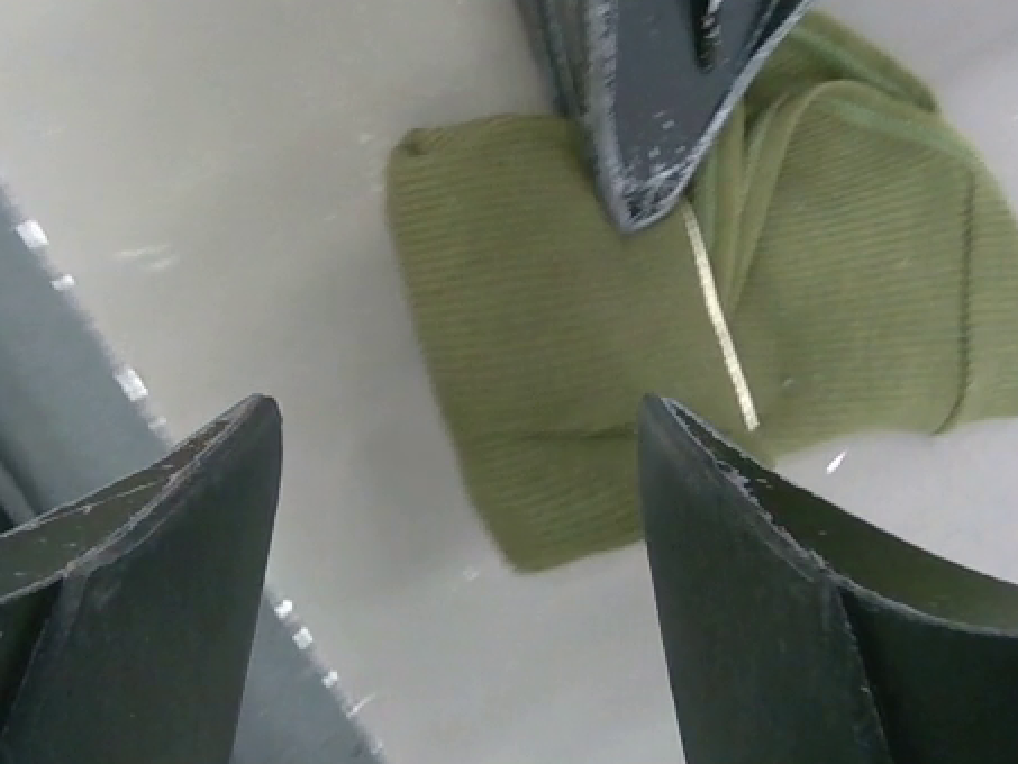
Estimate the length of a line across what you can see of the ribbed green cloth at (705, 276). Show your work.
Actual size: about 12.9 cm
Endpoints: (427, 368), (993, 182)
Size in the image = sqrt((993 - 427)^2 + (368 - 182)^2) = 596 px
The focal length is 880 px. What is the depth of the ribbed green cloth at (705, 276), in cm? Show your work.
Depth = focal length * actual size / size in the image = 880 * 12.9 / 596 = 19.0 cm
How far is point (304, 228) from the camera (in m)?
0.186
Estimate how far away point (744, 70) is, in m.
0.157
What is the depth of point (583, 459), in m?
0.180
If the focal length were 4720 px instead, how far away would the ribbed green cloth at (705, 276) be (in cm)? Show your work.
Depth = focal length * actual size / size in the image = 4720 * 12.9 / 596 = 102.2 cm
